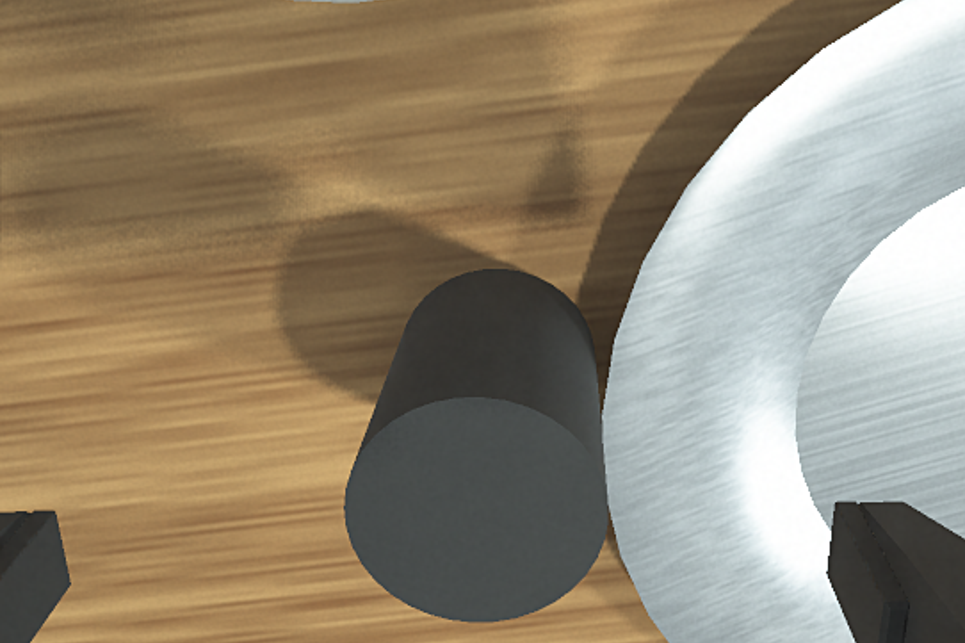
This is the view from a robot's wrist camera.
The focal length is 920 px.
Should the TCP slide left or right to align with the plate at [900, 316]? Tell me briefly. -> Hmm, right.
Must the end effector translate rightward to align with the point at [241, 86]? True or false? -> False
Which one is closer to the fingertips here, the cylinder or the point at [828, 259]? Tell me briefly. -> the cylinder
Vertical offset of the point at [241, 86] w.r.t. gripper axis, gripper frame. Tell me briefly. -> Should be 35 millimetres up.
Would moving the gripper 34 millimetres in its pointing direction leave it still before the plate at [900, 316]? True or false? -> True
How far away along the pointing direction is the point at [241, 86] from the gripper fingertips? Tell me briefly. -> Estimated 75 millimetres.
